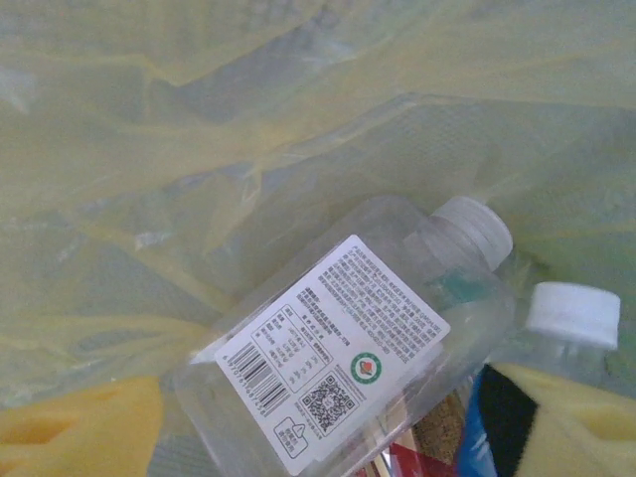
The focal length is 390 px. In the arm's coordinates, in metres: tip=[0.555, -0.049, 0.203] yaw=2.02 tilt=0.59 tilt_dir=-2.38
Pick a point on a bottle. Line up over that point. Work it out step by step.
Bottle: at (370, 327)
Spot straight below the gripper: (354, 340)
Offset right in the image ≈ 0.007 m
Offset up in the image ≈ 0.005 m
Image right, in the arm's axes = (cos(yaw), sin(yaw)) = (cos(2.02), sin(2.02)) = (-0.434, 0.901)
Image up, in the arm's axes = (-sin(yaw), cos(yaw)) = (-0.901, -0.434)
Move = offset right × image right + offset up × image up = 0.007 × (-0.434, 0.901) + 0.005 × (-0.901, -0.434) = (-0.008, 0.004) m
Target = tip + move = (0.555, -0.049) + (-0.008, 0.004) = (0.547, -0.045) m
Distance to move = √((-0.008)² + 0.004²) = 0.009 m
Lined up already (within 0.02 m)? 0.009 < 0.02, so yes
